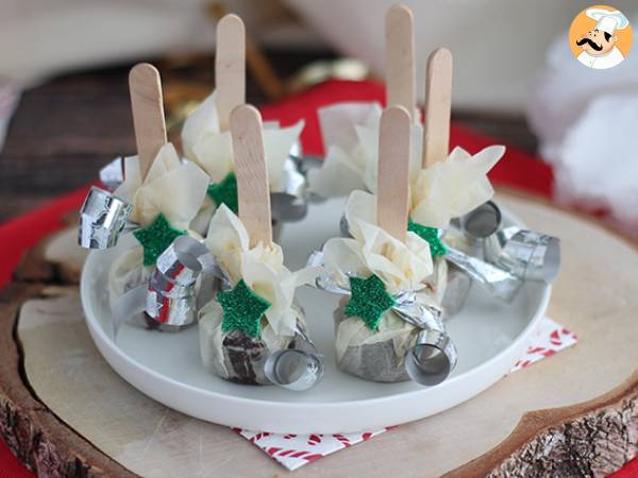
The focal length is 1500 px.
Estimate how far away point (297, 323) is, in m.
0.517
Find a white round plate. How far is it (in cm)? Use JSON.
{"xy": [336, 391], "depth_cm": 52.2}
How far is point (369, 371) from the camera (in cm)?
52.1
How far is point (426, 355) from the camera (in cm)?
51.4
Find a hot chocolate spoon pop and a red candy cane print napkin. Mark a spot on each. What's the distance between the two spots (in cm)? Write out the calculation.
Hot chocolate spoon pop: at (255, 284), depth ≈ 51.1 cm
Red candy cane print napkin: at (329, 444), depth ≈ 50.7 cm
Difference across the image ≈ 5.9 cm
Depth difference = 51.1 − 50.7 = 0.4 cm
Distance = √(difference across the image² + depth difference²) = √(5.9² + 0.4²) = 5.9 cm
